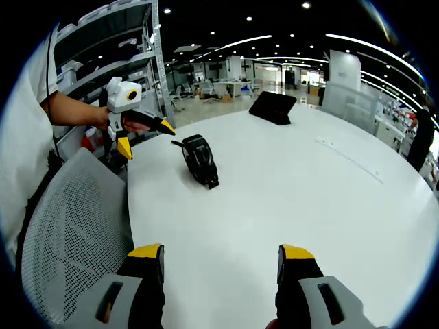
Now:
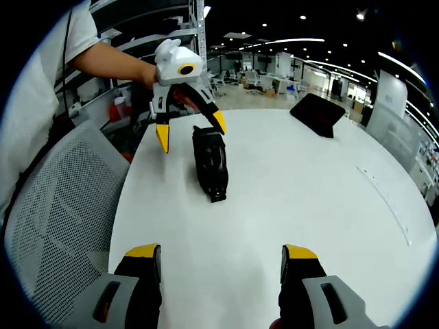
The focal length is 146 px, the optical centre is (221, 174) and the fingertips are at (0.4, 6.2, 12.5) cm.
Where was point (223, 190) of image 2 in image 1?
[216, 177]
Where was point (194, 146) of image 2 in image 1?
[185, 151]
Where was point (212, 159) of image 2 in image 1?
[204, 155]
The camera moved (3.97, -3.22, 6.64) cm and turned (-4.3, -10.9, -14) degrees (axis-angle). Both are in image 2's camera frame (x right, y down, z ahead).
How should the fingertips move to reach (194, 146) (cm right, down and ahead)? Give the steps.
Same point in image 1: (185, 151)
Lens distortion: small
Without the rotation = (185, 151) rotated by (4.3, 10.9, 14) degrees = (221, 136)
Disparity in x = 221 - 194 = 27 px
Pixels from centre = 221 - 221 = 0 px
Depth = (focal length * move right - pixels from centre * move ahead) / disparity = (146 * 3.97 - 0 * 6.64) / 27 = (579.62 - 0) / 27 = 579.62 / 27 = 21.5 cm
Right of the camera = (x - centre x) * depth / focal length = (194 - 221) * 21.5 / 146 = -4.0 cm
Down from the camera = (y - centre y) * depth / focal length = (146 - 174) * 21.5 / 146 = -4.1 cm
Offset = (right, down, depth) - fingertips = (-4.0, -4.1, 21.5) - (0.4, 6.2, 12.5) = (-4.4, -10.3, 9.0) cm
Would closing now pinch that exact spot? no
